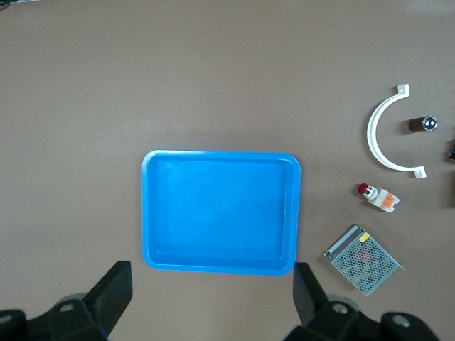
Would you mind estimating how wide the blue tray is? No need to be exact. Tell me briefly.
I'd estimate 331 mm.
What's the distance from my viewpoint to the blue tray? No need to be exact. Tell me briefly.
Roughly 613 mm from the viewpoint.
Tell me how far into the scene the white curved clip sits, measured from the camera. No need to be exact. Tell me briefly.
Approximately 555 mm.
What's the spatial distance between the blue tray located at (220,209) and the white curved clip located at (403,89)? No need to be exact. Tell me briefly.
Roughly 454 mm.
